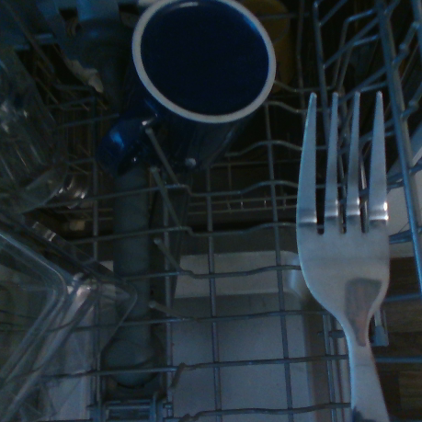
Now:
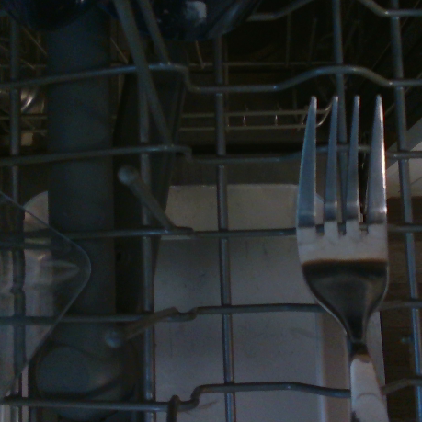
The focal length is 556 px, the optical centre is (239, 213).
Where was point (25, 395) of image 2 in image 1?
[98, 369]
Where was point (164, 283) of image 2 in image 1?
[184, 331]
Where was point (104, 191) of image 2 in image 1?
[143, 254]
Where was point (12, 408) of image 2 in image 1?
[91, 377]
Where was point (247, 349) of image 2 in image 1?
[251, 383]
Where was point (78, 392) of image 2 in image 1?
[130, 364]
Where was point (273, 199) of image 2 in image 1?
[270, 262]
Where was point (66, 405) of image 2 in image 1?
[123, 371]
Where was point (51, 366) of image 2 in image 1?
[114, 351]
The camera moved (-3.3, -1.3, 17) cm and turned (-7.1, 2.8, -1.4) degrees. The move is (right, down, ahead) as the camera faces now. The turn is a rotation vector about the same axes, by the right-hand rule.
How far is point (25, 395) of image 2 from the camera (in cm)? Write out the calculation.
Match in image 1: (98, 369)
Lens distortion: small
With the camera's turn undone = (98, 369) rotated by (7.1, -2.8, 1.4) degrees = (70, 295)
Parallax in y = 295 - 395 = -100 px
Pixels from centre = 295 - 213 = 82 px
Depth = (focal length × move down - pixels from centre × move ahead) / parallax = (556 × (-1.3) - 82 × 17) / (-100) = (-722.8 - 1394) / (-100) = -2116.8 / (-100) = 21.2 cm
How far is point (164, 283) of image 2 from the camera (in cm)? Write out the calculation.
Match in image 1: (184, 331)
Lens distortion: small
With the camera's turn undone = (184, 331) rotated by (7.1, -2.8, 1.4) degrees = (156, 259)
Parallax in y = 259 - 283 = -24 px
Pixels from centre = 259 - 213 = 46 px
Depth = (focal length × move down - pixels from centre × move ahead) / parallax = (556 × (-1.3) - 46 × 17) / (-24) = (-722.8 - 782) / (-24) = -1504.8 / (-24) = 62.7 cm
